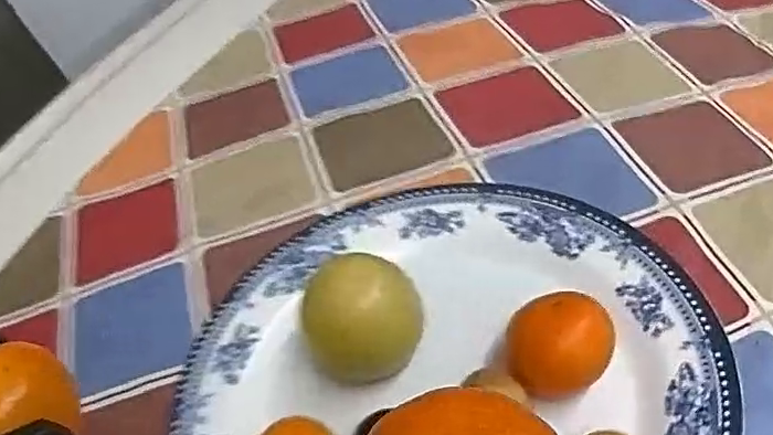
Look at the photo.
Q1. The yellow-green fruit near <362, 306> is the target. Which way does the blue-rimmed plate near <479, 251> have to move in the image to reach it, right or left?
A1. left

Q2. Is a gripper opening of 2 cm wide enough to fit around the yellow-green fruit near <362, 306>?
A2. no

